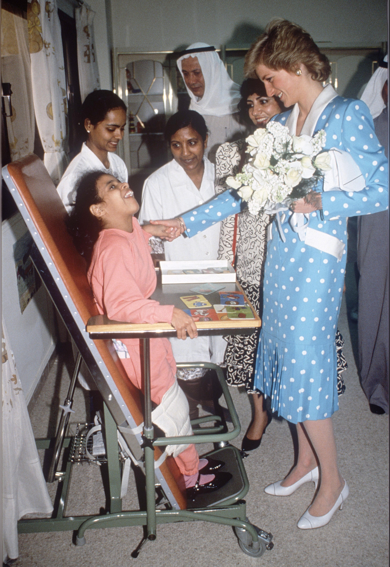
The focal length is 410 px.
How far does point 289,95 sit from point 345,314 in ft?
8.53

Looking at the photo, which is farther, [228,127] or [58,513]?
[228,127]

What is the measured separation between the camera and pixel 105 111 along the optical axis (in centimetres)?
208

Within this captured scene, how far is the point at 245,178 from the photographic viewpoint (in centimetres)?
127

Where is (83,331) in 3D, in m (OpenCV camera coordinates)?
(-0.33, 0.14, 1.21)

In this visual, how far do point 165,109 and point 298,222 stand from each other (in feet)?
15.2

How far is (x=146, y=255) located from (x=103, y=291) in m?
0.28

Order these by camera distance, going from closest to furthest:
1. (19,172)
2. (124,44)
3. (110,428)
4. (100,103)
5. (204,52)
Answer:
(19,172)
(110,428)
(100,103)
(204,52)
(124,44)

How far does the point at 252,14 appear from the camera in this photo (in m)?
4.97

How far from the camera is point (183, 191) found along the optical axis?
215 centimetres

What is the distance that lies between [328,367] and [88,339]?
33.6 inches

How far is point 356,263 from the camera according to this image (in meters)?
2.80

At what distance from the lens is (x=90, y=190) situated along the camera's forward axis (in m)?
1.39

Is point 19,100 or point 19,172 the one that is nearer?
point 19,172

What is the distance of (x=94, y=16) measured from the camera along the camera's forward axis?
4414mm

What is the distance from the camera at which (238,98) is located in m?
2.93

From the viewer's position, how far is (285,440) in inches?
81.5

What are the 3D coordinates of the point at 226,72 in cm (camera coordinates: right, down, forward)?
(23, -152, 294)

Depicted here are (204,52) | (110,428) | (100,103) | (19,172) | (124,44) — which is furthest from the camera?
(124,44)

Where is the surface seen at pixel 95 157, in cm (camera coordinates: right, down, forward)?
(-46, -59, 191)

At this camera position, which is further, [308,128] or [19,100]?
[19,100]

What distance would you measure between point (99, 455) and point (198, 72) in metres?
2.47

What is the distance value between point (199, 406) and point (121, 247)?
4.48 ft
